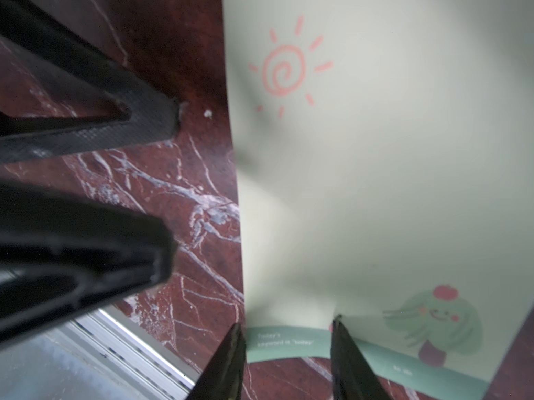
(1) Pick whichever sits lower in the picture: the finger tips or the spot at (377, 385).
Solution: the spot at (377, 385)
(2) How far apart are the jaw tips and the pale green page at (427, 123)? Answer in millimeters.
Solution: 86
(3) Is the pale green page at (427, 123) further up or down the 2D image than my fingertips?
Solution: up
